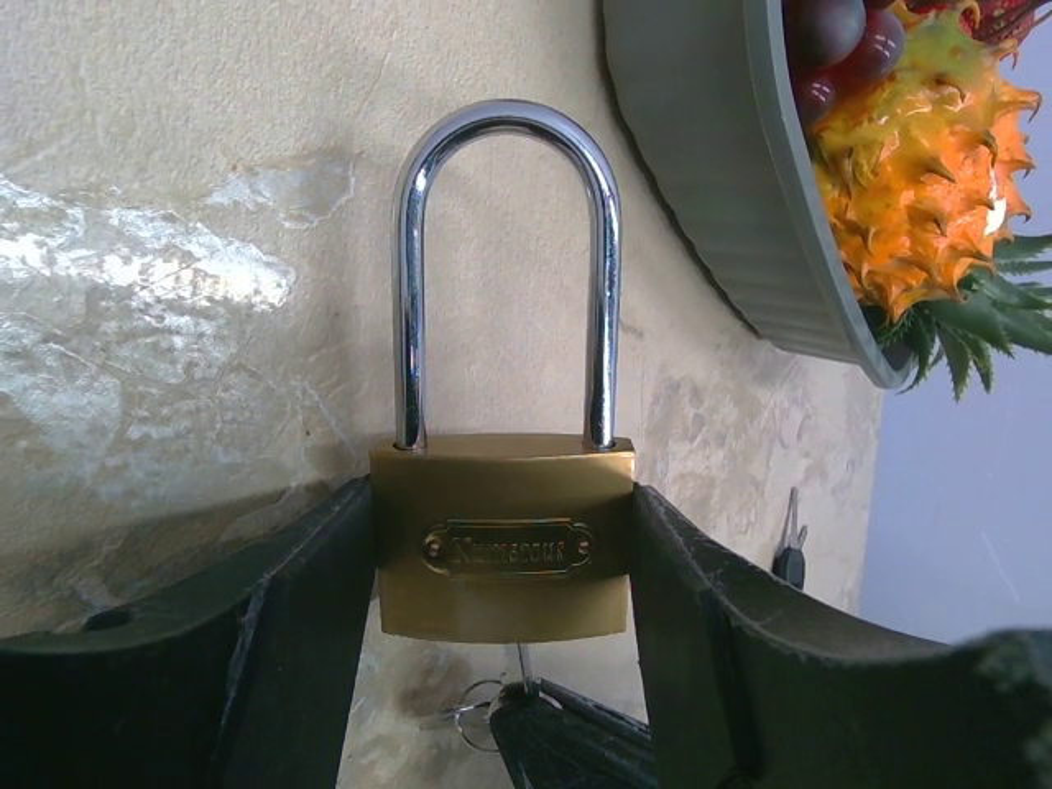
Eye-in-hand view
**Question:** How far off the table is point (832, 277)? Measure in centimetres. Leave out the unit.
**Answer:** 6.3

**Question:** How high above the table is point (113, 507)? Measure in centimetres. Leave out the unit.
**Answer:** 0.0

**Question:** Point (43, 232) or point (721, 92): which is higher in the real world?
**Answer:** point (721, 92)

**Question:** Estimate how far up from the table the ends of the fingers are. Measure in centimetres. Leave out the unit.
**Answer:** 2.7

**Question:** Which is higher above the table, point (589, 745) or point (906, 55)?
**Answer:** point (906, 55)

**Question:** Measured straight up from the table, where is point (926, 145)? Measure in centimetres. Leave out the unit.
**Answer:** 8.3

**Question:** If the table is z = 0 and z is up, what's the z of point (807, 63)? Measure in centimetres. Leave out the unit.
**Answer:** 5.7

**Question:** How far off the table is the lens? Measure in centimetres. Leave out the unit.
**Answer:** 12.6

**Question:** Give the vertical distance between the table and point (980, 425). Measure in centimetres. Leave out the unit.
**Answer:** 6.8

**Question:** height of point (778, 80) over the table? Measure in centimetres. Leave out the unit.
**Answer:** 6.3

